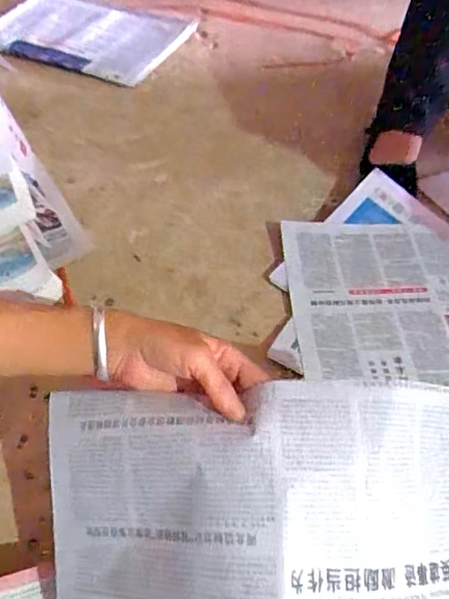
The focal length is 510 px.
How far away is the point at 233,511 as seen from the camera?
35.0cm

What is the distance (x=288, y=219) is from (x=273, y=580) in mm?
558

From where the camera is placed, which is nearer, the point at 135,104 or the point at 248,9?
the point at 135,104

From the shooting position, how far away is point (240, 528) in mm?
345

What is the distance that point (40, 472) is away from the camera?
523 millimetres

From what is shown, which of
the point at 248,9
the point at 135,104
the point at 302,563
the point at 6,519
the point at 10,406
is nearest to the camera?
the point at 302,563

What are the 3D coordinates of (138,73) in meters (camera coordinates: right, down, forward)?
(-0.173, -0.454, 1.040)

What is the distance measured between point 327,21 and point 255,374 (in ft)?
3.75

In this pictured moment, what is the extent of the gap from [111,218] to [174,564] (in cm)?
53.6

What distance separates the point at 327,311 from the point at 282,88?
1.875 feet

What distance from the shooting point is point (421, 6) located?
29.58 inches

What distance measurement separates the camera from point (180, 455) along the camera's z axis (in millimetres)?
378

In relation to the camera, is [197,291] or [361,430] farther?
[197,291]

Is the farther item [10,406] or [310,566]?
[10,406]

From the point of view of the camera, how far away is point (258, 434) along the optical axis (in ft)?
1.20

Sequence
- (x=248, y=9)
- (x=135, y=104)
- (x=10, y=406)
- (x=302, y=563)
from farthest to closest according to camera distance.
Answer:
1. (x=248, y=9)
2. (x=135, y=104)
3. (x=10, y=406)
4. (x=302, y=563)

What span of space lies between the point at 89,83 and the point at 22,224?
570 mm

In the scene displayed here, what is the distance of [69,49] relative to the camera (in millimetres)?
1090

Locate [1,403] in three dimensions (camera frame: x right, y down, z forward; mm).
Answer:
(-256, 119, 579)

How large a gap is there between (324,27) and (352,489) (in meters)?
1.20

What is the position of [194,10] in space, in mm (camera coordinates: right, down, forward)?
(-73, -698, 1261)

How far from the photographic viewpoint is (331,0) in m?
1.25

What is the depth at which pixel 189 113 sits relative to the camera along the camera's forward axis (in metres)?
1.00
